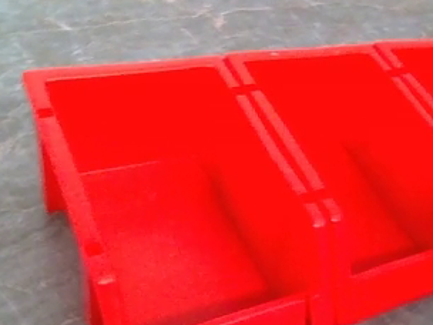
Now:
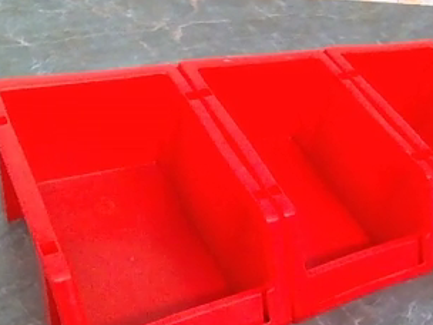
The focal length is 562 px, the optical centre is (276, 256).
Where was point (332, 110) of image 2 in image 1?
[379, 108]
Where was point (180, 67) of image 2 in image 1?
[226, 60]
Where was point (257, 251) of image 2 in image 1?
[301, 256]
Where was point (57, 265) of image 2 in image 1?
[101, 267]
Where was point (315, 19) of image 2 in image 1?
[359, 8]
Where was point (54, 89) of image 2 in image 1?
[99, 80]
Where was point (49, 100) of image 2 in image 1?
[93, 91]
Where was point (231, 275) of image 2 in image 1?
[271, 277]
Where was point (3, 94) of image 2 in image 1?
[49, 85]
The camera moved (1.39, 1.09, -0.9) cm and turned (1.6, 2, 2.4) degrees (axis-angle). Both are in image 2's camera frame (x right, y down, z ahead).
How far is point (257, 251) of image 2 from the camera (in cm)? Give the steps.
In image 1: (301, 256)
Lens distortion: small
Corrected for the turn = (301, 256) rotated by (-1.6, -2, -2.4) degrees = (282, 271)
Shift in x = 282 - 257 = 25 px
Pixels from centre = 282 - 276 = 6 px
Depth = (focal length · move right - pixels from centre · move ahead) / shift = (562 · 1.39 - 6 · (-0.9)) / 25 = (781.18 - (-5.4)) / 25 = 786.58 / 25 = 31.5 cm
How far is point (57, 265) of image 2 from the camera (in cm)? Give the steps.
In image 1: (101, 267)
Lens distortion: small
Corrected for the turn = (101, 267) rotated by (-1.6, -2, -2.4) degrees = (80, 291)
Shift in y = 291 - 265 = 26 px
Pixels from centre = 291 - 256 = 35 px
Depth = (focal length · move down - pixels from centre · move ahead) / shift = (562 · 1.09 - 35 · (-0.9)) / 26 = (612.58 - (-31.5)) / 26 = 644.08 / 26 = 24.8 cm
